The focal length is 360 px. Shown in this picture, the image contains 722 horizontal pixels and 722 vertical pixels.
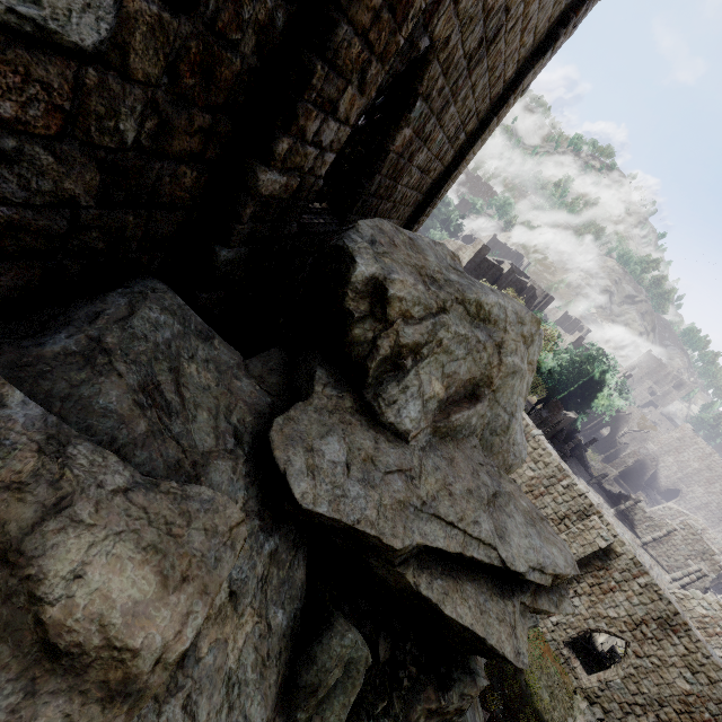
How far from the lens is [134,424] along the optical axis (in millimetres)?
2617

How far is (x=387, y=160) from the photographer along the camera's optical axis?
714 cm

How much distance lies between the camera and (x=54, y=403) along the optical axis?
7.64 ft

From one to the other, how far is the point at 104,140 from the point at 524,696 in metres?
22.4

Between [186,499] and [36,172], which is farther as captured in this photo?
[36,172]

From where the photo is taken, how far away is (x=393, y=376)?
15.5 ft

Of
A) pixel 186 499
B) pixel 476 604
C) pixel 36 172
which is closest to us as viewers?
pixel 186 499

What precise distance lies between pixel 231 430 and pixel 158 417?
71cm

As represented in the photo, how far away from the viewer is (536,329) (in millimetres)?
7949

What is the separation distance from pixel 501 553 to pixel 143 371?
478cm

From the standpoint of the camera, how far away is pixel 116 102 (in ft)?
7.67

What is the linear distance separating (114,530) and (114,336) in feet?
5.66

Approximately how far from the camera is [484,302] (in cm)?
604

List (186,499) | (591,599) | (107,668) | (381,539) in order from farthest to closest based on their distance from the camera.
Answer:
(591,599), (381,539), (186,499), (107,668)

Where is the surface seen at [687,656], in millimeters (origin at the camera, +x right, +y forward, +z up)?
(14001, 15477, -12647)

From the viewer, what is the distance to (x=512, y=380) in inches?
287

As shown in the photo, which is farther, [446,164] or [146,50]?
[446,164]

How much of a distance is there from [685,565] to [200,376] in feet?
172

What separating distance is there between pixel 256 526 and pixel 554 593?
510 cm

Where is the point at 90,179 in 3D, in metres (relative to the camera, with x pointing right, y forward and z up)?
(-1.92, 2.57, 1.29)

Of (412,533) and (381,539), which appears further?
(412,533)

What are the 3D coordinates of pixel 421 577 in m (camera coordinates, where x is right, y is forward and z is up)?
(0.68, 4.06, -2.43)

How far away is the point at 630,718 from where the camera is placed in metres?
16.4
